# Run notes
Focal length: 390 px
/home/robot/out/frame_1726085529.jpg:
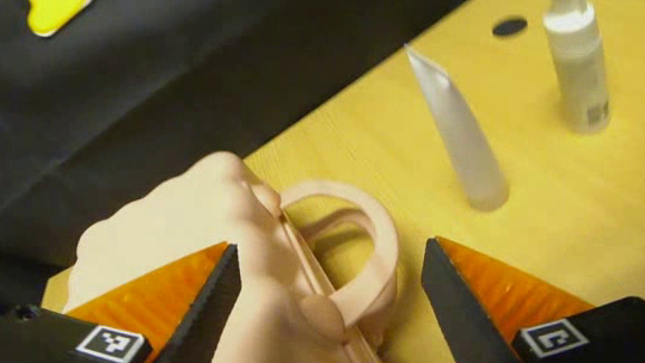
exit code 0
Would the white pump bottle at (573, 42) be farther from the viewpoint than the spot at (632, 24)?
No
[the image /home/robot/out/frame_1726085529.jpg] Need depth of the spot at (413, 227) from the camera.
30.2cm
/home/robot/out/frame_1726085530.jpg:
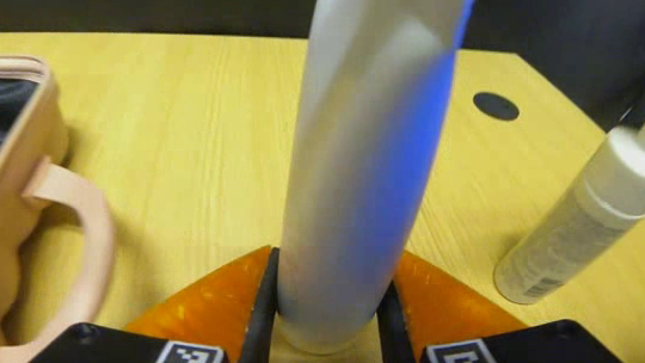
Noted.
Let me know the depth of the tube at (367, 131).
7.1cm
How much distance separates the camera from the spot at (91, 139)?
24.4cm
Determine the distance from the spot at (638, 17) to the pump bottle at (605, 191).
58.8cm
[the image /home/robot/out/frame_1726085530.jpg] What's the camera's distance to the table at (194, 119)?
27.8cm
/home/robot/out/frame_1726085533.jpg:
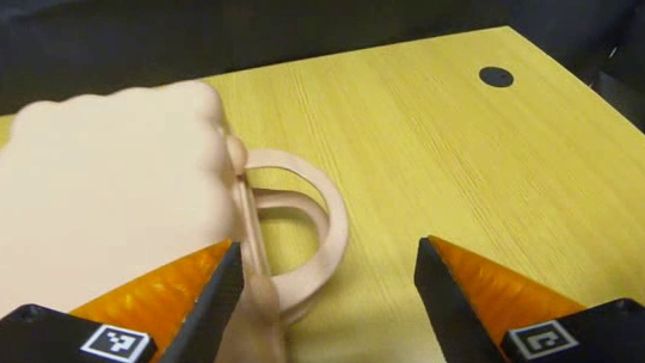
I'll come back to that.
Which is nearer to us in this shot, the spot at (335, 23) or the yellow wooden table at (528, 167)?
The yellow wooden table at (528, 167)
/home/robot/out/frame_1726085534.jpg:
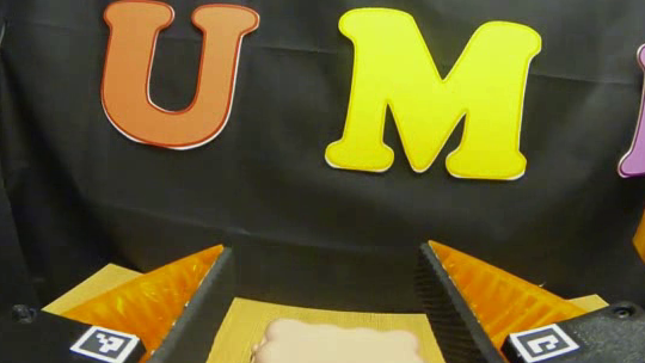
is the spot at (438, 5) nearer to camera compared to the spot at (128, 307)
No
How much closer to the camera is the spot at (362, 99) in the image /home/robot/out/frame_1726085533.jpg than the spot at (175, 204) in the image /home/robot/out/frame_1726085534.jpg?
16.0cm
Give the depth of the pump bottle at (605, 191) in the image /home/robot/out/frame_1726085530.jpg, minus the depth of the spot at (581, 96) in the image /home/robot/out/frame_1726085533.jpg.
-32.7cm
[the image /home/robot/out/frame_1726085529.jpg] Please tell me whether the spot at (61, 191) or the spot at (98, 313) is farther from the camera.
The spot at (61, 191)
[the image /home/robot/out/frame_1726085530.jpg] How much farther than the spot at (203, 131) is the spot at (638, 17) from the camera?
14.8cm
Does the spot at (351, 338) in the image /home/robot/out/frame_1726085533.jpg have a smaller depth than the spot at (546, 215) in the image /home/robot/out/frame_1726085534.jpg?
Yes
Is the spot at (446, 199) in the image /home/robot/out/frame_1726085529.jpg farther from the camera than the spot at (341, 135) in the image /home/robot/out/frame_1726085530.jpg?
Yes
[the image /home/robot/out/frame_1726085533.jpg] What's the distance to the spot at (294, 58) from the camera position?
53.4cm
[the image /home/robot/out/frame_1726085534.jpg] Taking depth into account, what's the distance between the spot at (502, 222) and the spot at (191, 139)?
55.2cm
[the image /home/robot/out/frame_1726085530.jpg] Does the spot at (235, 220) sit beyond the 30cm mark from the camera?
No
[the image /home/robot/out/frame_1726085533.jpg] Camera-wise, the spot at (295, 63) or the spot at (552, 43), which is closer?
The spot at (295, 63)
